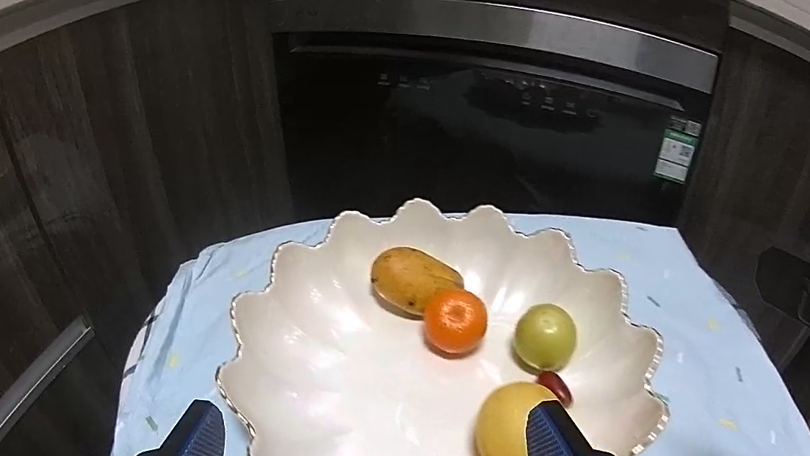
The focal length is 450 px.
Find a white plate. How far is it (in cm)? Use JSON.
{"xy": [322, 373], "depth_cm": 31.6}
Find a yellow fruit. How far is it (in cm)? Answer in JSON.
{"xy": [505, 439], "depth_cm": 23.2}
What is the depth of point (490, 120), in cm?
53.0
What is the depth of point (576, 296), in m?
0.33
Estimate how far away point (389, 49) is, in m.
0.52
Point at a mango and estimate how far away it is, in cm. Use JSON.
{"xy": [414, 280], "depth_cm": 34.1}
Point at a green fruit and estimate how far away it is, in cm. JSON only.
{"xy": [543, 335], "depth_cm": 29.6}
